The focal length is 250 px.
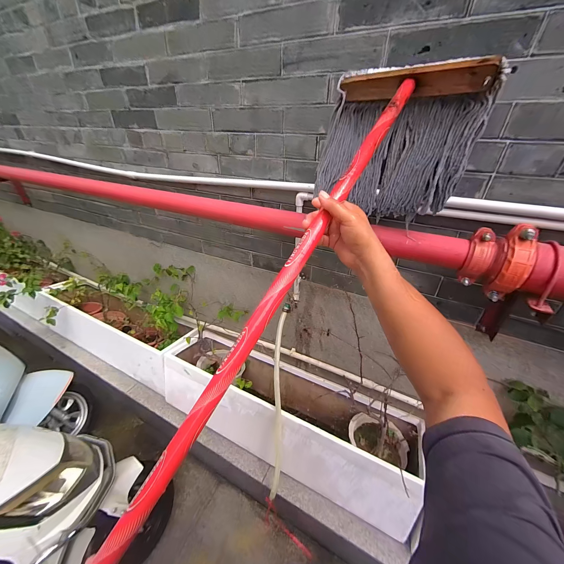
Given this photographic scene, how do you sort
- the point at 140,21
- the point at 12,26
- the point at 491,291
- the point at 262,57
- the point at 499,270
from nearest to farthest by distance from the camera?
the point at 499,270
the point at 491,291
the point at 262,57
the point at 140,21
the point at 12,26

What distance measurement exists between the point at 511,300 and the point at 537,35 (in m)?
0.58

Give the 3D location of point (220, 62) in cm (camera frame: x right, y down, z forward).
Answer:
(-18.9, -67.2, 76.4)

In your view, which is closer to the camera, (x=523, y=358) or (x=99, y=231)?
(x=523, y=358)

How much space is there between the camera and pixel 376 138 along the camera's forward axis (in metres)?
0.42

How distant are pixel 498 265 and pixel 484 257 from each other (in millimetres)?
30

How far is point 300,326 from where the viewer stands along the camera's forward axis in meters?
1.14

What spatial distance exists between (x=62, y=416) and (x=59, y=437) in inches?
33.38

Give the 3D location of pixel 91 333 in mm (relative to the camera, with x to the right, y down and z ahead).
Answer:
(-1207, 323, 1581)

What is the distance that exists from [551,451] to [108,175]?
2061 mm

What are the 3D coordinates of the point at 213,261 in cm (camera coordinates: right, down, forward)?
(-33.6, -9.9, 123.0)

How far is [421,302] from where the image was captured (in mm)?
330

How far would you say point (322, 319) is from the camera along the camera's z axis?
1.06 meters

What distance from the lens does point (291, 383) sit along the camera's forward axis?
132.2 cm

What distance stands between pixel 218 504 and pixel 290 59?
181.2 centimetres

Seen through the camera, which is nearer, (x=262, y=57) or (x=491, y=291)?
(x=491, y=291)

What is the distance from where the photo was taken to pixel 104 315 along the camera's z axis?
5.609 ft

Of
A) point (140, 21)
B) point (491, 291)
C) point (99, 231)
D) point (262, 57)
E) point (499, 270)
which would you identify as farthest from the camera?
point (99, 231)

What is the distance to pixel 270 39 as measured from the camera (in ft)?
2.23

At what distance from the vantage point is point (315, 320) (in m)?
1.08

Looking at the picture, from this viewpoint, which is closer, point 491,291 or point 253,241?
point 491,291

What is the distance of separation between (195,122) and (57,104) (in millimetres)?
847

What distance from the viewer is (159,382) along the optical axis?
1.31 metres
